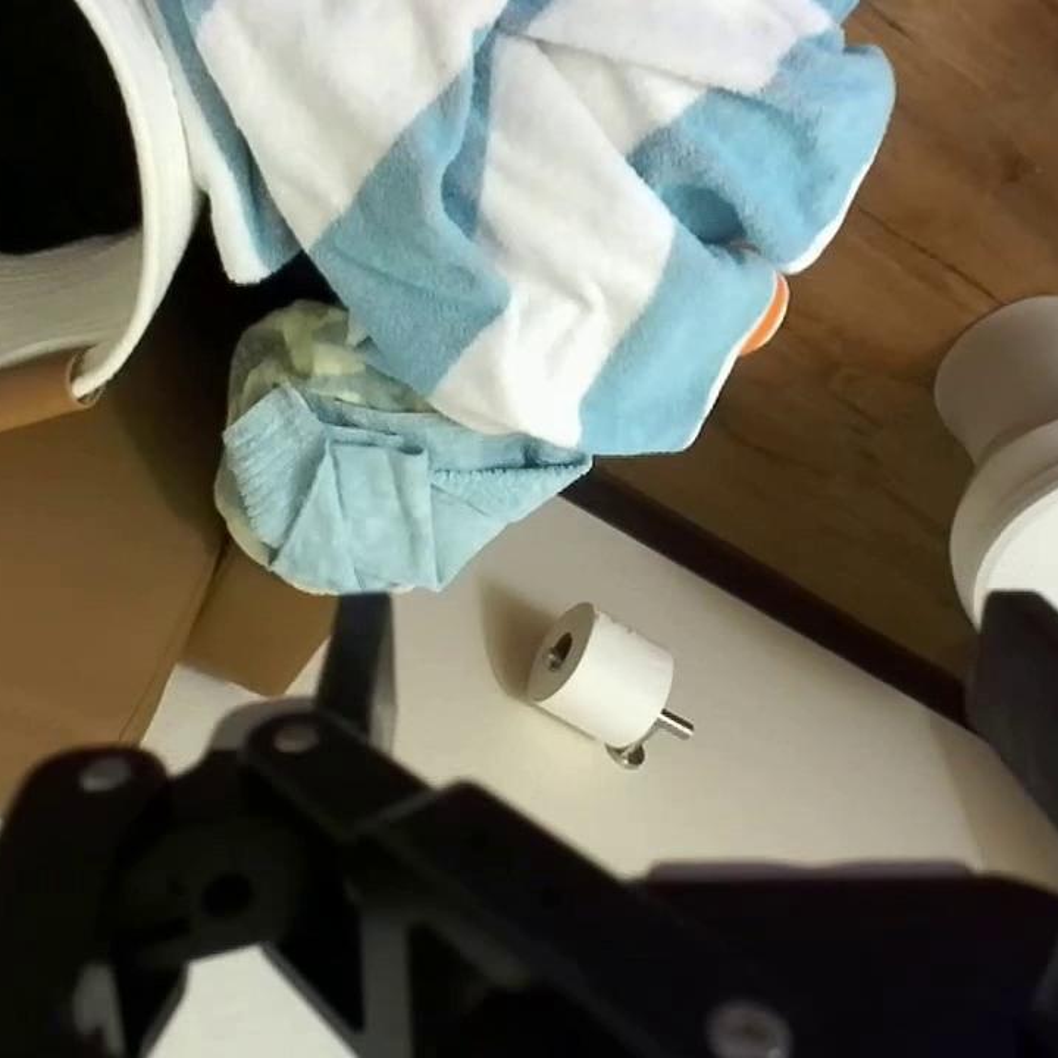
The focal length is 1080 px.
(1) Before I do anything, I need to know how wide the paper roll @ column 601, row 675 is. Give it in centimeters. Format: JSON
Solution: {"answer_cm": 14}
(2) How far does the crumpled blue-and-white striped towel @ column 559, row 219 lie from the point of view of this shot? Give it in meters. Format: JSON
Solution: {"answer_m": 0.54}
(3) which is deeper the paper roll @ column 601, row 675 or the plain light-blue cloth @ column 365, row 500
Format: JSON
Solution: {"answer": "paper roll"}
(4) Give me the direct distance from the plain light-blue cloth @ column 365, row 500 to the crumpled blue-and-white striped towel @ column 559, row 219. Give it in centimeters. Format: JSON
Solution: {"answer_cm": 23}
